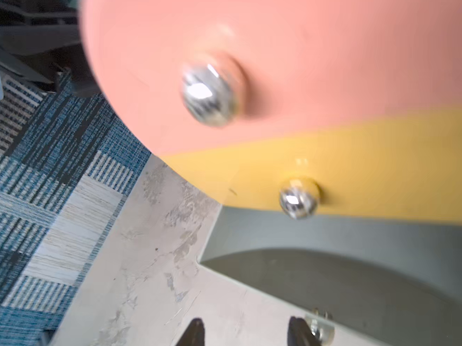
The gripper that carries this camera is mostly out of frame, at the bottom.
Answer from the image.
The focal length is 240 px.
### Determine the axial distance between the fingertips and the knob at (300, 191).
0.038 m

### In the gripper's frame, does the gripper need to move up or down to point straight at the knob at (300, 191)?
up

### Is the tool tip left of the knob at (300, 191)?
yes

